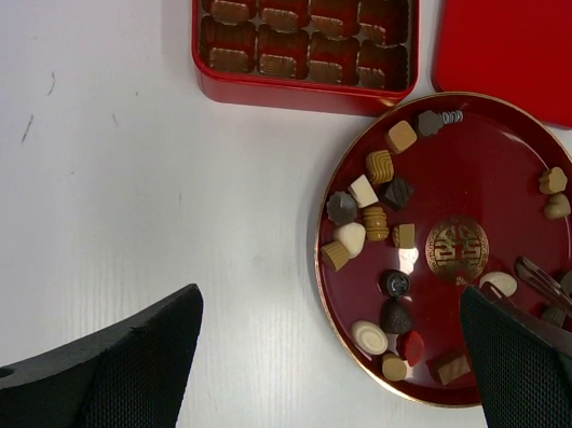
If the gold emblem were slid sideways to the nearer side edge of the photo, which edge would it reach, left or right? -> Right
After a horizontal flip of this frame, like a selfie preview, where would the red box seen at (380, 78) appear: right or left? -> Left
